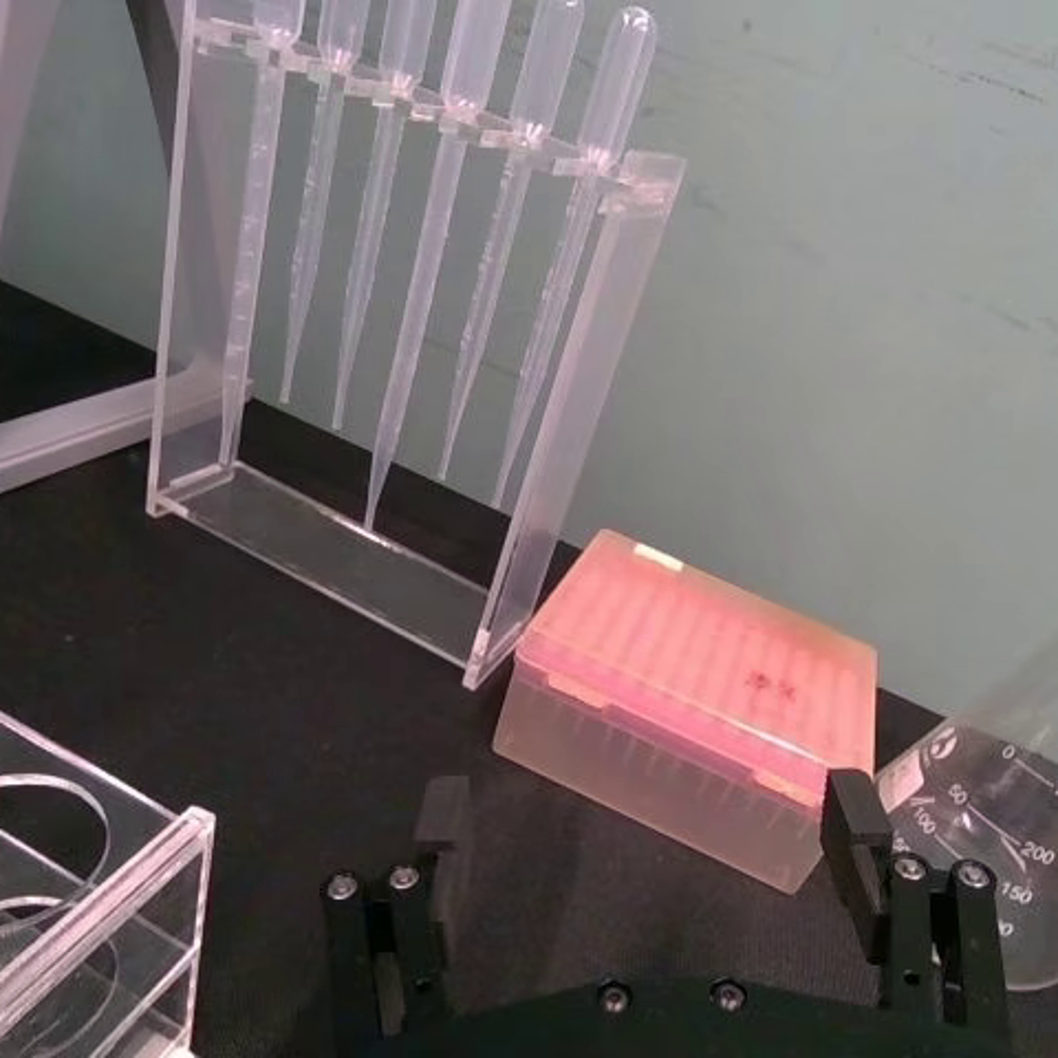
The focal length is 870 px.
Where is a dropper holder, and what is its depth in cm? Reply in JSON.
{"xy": [272, 508], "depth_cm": 36.1}
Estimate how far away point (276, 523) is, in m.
0.355
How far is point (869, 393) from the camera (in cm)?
62.8
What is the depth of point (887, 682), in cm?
71.2
